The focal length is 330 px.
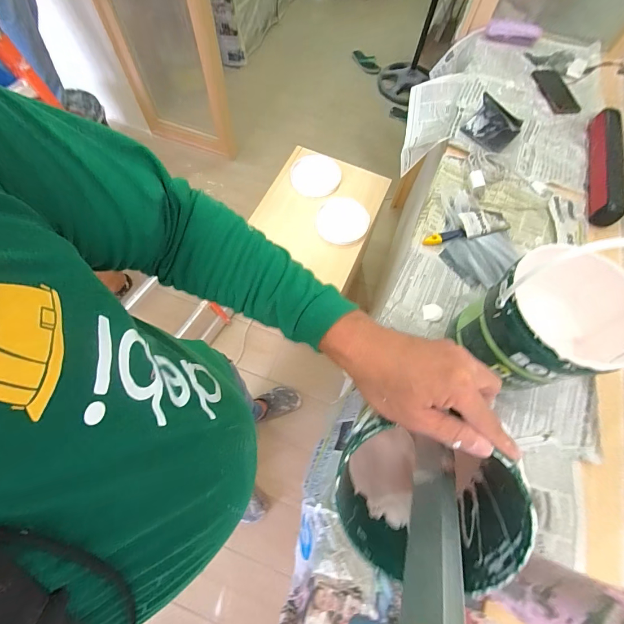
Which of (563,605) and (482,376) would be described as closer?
(482,376)

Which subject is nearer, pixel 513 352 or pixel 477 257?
pixel 513 352

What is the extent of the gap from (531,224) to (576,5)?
1152mm

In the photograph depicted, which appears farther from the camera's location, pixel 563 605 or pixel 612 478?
pixel 612 478

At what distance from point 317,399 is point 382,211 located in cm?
113.2

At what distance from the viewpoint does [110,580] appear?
0.22m

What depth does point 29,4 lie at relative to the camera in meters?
1.14

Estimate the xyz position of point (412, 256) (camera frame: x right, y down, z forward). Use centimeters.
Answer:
(20.8, -11.5, 67.4)

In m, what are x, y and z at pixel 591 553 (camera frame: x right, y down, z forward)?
(0.423, 0.365, 0.499)

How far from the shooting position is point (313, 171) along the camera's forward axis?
1156mm

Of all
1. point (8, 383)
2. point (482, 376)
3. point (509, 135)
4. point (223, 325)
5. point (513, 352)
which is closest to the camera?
point (8, 383)

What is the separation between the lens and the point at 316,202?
3.571 ft

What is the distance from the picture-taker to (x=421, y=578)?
0.25 meters

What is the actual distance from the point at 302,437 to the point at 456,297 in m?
0.95

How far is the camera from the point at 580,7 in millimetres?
1212

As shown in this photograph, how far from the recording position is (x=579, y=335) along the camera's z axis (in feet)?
1.63

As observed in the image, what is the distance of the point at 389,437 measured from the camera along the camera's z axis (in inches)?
19.74

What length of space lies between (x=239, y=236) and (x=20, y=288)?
0.18 meters

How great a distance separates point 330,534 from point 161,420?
1.215ft

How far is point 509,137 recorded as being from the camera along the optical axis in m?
0.82

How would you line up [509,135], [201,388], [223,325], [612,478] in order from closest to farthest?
[201,388]
[612,478]
[509,135]
[223,325]

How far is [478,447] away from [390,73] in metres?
2.84

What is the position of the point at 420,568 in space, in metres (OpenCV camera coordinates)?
(0.084, 0.199, 0.254)
